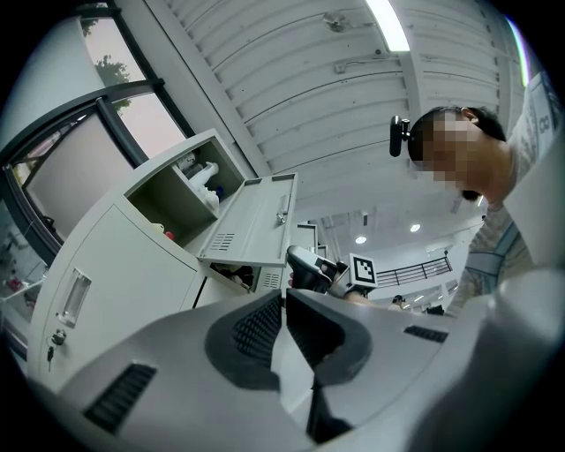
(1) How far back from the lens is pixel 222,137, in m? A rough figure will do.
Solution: 1.13 m.
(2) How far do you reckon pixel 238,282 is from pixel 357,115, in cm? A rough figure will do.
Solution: 178 cm.
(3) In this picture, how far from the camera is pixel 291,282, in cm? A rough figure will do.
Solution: 30 cm.
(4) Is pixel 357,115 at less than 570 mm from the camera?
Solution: No.
